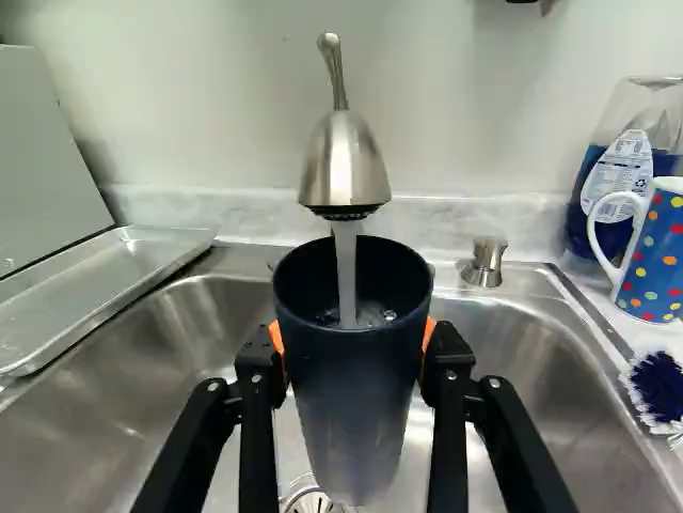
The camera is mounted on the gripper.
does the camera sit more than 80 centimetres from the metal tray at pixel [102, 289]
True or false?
False.

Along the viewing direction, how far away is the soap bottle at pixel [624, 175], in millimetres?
277 millimetres.

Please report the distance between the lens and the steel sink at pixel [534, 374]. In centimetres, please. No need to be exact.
28 centimetres.

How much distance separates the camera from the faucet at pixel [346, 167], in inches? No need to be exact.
5 inches.

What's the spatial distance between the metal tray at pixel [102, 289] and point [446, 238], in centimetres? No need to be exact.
53 centimetres.

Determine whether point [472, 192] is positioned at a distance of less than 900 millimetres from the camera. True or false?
True.

